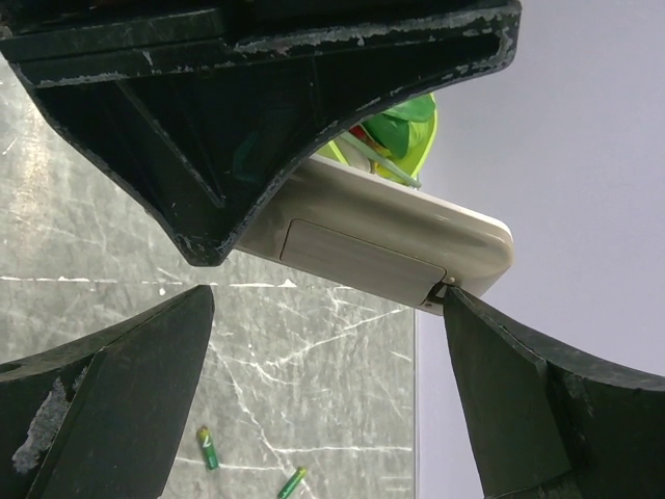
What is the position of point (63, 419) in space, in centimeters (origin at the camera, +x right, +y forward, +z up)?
(-4.9, 7.2, -3.1)

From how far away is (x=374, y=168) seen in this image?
51.5cm

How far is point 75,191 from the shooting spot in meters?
0.345

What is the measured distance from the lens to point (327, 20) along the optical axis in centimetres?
7.2

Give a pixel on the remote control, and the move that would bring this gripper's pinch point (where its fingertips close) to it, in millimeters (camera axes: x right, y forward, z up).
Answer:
(415,234), offset (30, -13, 23)

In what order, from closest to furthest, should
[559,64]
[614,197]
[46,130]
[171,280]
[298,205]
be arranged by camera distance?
[298,205]
[46,130]
[171,280]
[614,197]
[559,64]

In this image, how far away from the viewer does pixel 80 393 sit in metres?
0.077

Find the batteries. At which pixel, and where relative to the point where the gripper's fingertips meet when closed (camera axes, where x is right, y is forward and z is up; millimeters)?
(209,448), offset (-128, 264, -187)

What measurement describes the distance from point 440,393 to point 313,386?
0.278 meters

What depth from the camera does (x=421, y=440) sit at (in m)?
0.721

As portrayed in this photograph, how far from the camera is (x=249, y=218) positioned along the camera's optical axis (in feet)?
0.403

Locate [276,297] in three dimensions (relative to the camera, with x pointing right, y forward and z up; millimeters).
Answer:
(-77, 500, -62)

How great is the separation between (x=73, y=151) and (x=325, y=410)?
420 mm

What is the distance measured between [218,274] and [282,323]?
10.7 cm

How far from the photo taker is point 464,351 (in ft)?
0.401

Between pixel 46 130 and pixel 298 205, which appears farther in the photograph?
pixel 46 130

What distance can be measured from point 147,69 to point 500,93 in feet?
2.345

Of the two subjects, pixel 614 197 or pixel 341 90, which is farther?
pixel 614 197

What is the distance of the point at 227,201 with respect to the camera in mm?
119
